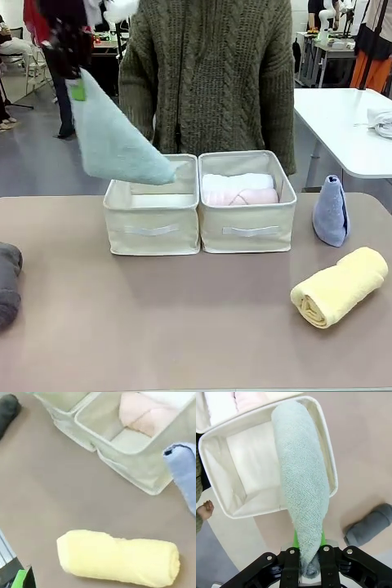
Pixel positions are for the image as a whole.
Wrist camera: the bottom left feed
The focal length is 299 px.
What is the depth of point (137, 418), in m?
0.704
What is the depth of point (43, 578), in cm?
63.7
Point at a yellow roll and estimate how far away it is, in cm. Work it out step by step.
Location: (118, 559)
Edge pixels: (114, 581), (120, 538)
Size in pixels = √((120 - 114)² + (581 - 538)²) = 43 px
Actual size ≈ 7.9 cm
Distance from the camera = focal length × actual size / size in pixels = 299 × 7.9 / 43 = 54.9 cm
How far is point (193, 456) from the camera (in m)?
0.449
